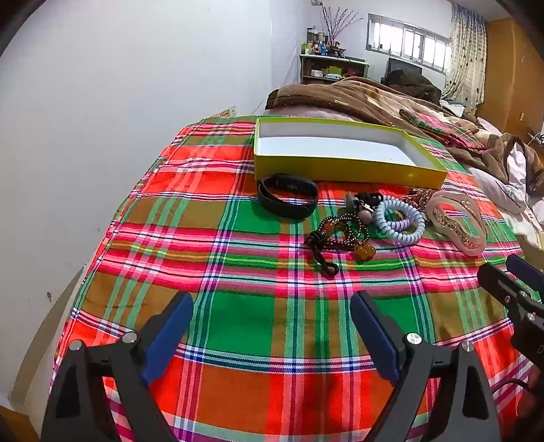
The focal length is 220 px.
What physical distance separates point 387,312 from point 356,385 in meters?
0.059

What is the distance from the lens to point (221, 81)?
107.1cm

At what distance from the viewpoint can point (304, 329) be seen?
12.8 cm

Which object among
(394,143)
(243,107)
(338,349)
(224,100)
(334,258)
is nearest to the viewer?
(338,349)

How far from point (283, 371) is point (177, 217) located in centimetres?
17.2

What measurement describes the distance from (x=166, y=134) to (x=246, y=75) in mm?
764

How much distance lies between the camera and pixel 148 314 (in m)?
0.129

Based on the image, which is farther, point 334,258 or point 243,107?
point 243,107

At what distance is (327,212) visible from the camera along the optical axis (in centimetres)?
21.3

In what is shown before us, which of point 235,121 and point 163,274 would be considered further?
point 235,121

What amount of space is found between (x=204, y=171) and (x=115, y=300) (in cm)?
18.9

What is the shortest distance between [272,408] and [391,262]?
14.7 cm

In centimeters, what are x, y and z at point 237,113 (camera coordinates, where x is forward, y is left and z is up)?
(133.6, 23.6, 74.0)

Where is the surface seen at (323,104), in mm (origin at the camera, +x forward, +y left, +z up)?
(526, -141, 326)

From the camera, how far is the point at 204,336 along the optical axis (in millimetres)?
123

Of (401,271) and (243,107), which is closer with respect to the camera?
(401,271)

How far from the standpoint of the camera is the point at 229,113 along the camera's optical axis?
1.271 m

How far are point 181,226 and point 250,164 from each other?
0.425 ft

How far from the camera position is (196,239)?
187mm

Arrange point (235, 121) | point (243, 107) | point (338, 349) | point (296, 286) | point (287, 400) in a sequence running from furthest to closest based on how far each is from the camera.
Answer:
point (243, 107) > point (235, 121) > point (296, 286) > point (338, 349) > point (287, 400)

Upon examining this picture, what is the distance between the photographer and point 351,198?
0.200 meters

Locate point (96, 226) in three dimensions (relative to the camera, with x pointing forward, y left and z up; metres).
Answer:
(0.678, 0.725, -0.011)

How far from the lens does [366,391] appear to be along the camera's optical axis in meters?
0.092
